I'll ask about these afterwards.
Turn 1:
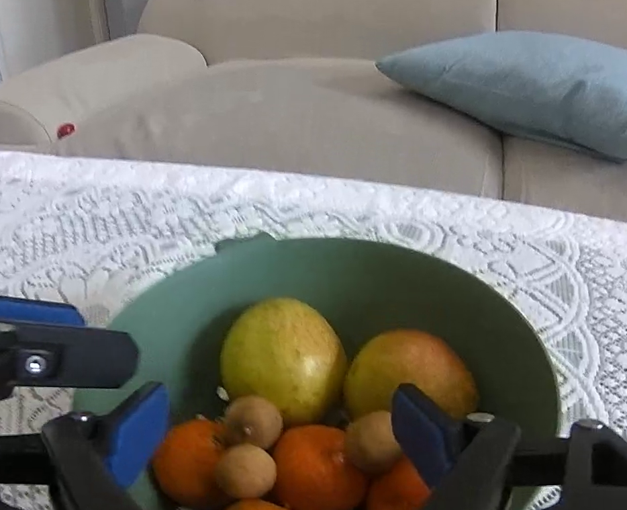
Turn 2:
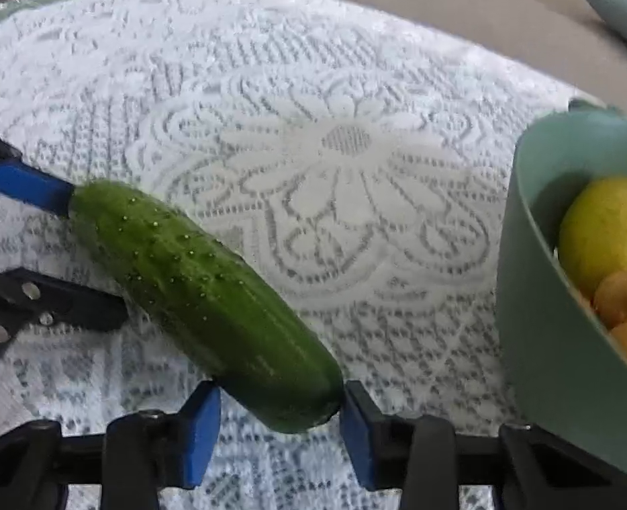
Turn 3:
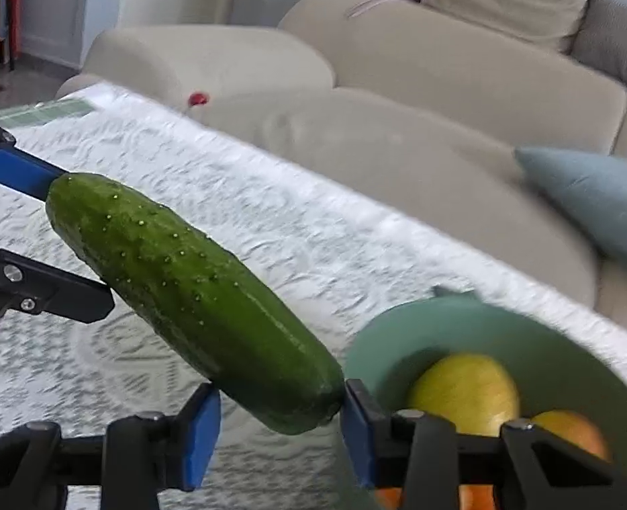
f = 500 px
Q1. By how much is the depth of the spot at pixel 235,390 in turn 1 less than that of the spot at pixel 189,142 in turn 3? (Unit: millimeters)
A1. 403 millimetres

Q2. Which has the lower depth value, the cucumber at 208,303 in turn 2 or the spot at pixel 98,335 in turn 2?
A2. the cucumber at 208,303 in turn 2

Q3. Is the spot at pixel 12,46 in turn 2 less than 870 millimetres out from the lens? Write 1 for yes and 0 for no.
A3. 1

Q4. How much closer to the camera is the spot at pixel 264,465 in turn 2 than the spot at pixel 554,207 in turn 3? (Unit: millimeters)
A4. 586 millimetres

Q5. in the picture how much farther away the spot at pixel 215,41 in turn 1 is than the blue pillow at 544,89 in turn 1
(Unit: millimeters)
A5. 674 millimetres

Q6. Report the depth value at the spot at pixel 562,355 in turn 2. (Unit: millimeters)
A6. 130 millimetres

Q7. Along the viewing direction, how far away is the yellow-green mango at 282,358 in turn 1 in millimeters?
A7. 230 millimetres

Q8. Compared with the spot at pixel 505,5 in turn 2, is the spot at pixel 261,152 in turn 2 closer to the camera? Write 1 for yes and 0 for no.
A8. 1

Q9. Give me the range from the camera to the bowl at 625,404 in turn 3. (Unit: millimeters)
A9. 245 millimetres

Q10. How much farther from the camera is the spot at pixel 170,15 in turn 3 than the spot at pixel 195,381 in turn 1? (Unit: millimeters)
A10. 2328 millimetres

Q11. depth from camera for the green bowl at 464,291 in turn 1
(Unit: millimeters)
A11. 238 millimetres

